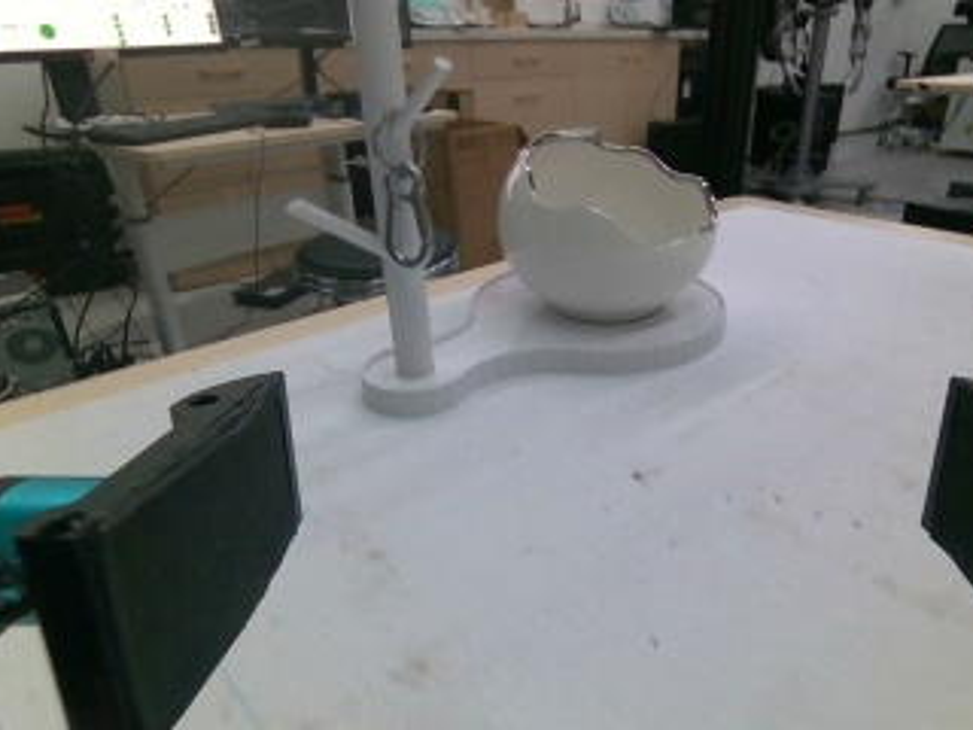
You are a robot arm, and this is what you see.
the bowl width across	12.6 centimetres
